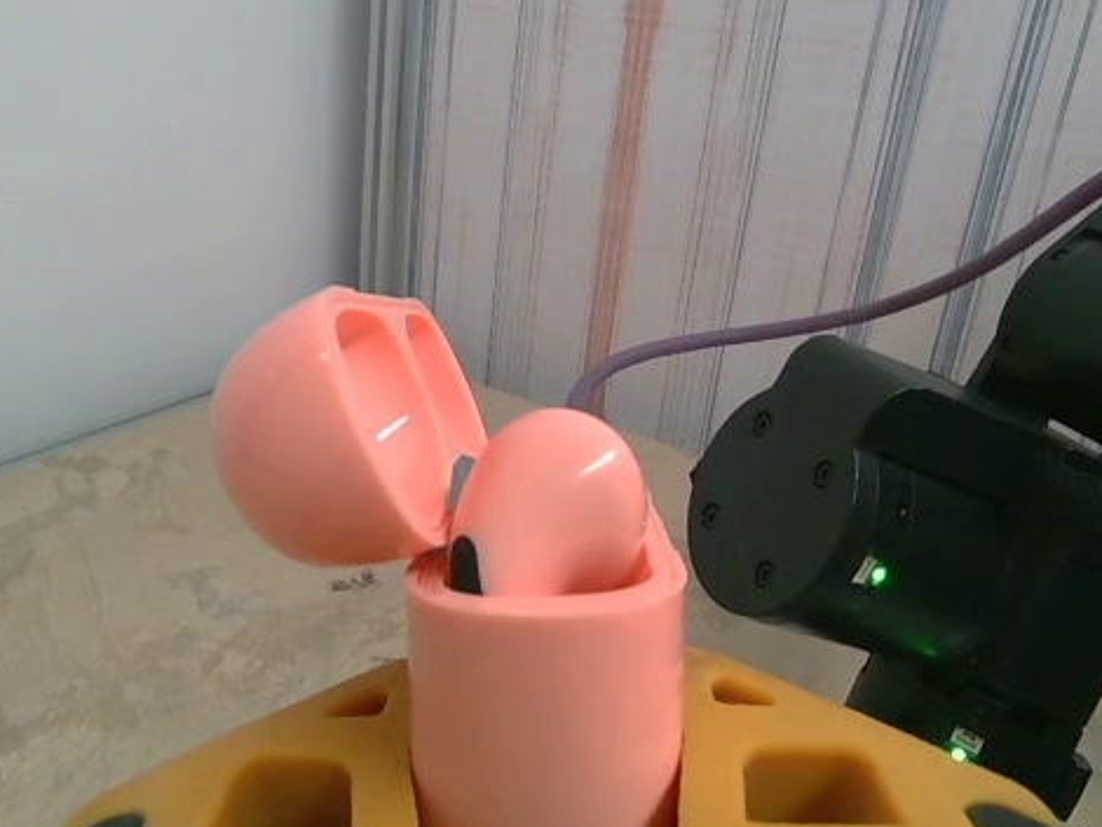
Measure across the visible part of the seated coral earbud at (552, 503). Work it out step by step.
Physical size: about 1.4 cm
Endpoints: (458, 503), (648, 503)
Apparent size = 648 - 458 = 190 px
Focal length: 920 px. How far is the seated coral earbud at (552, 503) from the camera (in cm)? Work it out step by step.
Depth = focal length * physical size / apparent size = 920 * 1.4 / 190 = 6.8 cm
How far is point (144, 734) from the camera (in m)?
0.42
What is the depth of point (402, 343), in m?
0.08
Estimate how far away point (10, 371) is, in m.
0.71
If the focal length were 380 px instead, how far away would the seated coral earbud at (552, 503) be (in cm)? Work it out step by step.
Depth = focal length * physical size / apparent size = 380 * 1.4 / 190 = 2.8 cm
